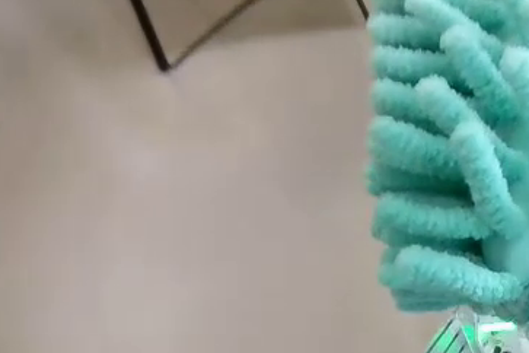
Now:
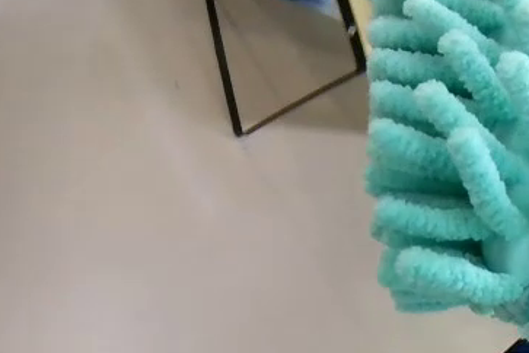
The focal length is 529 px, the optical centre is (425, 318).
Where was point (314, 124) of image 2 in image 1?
[256, 35]
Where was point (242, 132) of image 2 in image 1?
[169, 65]
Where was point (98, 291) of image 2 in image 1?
[31, 304]
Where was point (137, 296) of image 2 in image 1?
[77, 295]
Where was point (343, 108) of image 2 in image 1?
[286, 8]
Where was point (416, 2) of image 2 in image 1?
moved
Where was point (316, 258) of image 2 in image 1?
[282, 187]
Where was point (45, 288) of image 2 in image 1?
out of view
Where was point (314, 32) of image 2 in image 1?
out of view
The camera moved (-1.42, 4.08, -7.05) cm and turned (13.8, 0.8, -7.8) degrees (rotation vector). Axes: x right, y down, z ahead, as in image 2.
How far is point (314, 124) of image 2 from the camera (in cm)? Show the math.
In image 1: (256, 35)
Lens distortion: too large to triangulate
Estimated depth: about 60.7 cm
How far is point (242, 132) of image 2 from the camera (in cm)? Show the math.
In image 1: (169, 65)
Lens distortion: too large to triangulate
Estimated depth: about 48.6 cm
